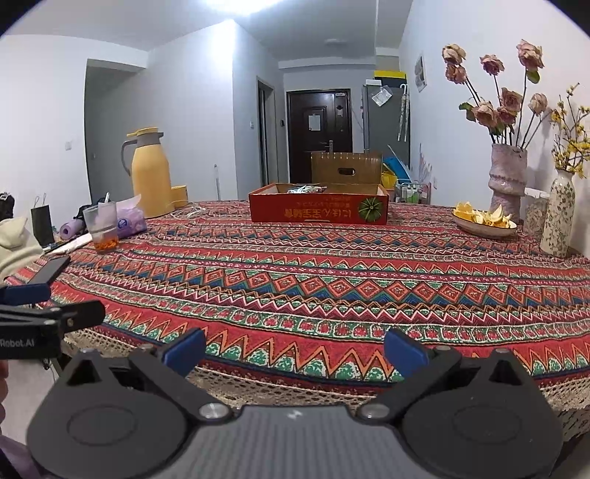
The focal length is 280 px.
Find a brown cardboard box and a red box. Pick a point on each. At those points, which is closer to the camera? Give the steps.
Brown cardboard box: pixel (345, 168), depth ~ 142.7 cm
Red box: pixel (343, 203), depth ~ 60.2 cm
Depths: 60.2 < 142.7
Closer: red box
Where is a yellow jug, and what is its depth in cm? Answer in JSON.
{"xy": [150, 170], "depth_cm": 76.9}
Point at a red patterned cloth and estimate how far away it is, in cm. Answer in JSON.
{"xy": [291, 303], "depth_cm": 31.1}
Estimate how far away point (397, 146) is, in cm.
288.1
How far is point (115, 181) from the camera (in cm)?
336.6
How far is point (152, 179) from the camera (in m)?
0.78
